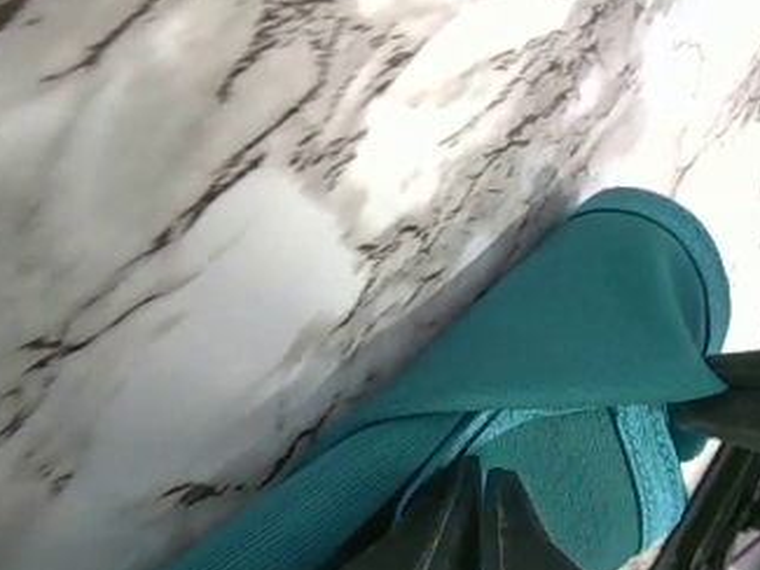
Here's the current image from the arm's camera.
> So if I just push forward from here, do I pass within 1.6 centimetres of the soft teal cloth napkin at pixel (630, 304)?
No.
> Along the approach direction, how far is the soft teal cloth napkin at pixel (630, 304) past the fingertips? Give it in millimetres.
Roughly 24 millimetres.
